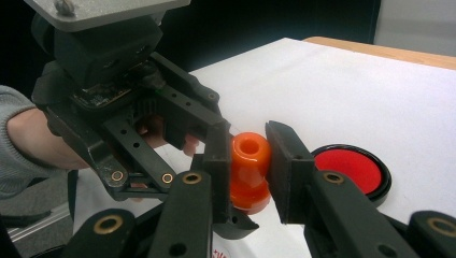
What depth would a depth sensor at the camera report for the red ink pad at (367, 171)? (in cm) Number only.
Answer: 19.5
